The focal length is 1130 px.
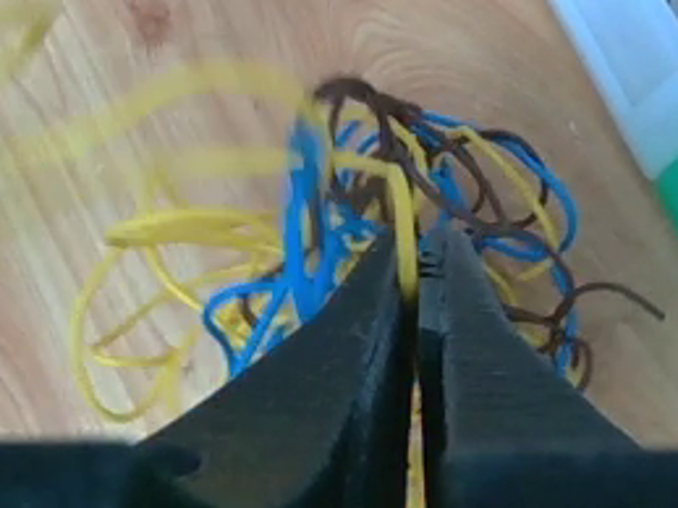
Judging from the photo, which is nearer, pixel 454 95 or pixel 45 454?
pixel 45 454

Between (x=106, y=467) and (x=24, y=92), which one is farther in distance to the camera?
(x=24, y=92)

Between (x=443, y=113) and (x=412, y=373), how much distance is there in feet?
0.675

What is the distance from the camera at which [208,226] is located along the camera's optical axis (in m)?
0.312

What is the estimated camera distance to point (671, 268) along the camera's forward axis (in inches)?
11.09

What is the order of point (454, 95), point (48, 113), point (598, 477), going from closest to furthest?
1. point (598, 477)
2. point (454, 95)
3. point (48, 113)

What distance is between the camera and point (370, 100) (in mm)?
295

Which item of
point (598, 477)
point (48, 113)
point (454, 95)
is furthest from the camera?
point (48, 113)

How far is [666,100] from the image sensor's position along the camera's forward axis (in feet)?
0.811

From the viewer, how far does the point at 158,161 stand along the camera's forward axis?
320 mm

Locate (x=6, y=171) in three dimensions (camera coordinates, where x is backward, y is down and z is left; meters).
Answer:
(-0.329, -0.024, 0.093)

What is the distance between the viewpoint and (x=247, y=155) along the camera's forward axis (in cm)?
31.4

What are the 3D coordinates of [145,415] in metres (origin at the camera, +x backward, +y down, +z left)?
(-0.305, 0.040, 0.049)

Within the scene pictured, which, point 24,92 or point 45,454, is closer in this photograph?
point 45,454

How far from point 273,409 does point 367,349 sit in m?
0.015

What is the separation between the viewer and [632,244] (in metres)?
0.285

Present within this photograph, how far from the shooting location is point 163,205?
0.317 m

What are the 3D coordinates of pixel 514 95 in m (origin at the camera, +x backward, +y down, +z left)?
(-0.301, -0.043, -0.048)

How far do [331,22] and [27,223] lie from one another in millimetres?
101

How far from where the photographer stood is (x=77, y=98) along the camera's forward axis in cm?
33.0

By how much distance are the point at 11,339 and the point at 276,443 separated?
0.821 feet

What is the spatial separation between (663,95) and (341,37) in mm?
103

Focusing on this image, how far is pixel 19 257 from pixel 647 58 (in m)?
0.178
